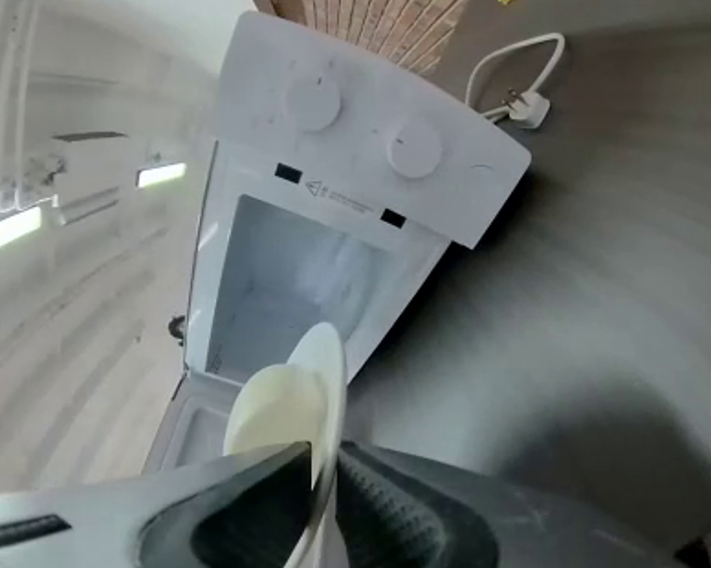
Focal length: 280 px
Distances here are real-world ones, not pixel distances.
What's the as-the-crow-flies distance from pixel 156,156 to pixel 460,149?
About 423.6 cm

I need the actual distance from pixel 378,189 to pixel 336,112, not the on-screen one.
About 6.6 cm

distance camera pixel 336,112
About 17.1 cm

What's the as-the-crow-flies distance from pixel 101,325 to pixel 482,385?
About 511.8 cm

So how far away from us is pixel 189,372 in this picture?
About 35.5 cm

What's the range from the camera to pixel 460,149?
About 19.4 cm

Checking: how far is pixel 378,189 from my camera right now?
About 21.3 cm

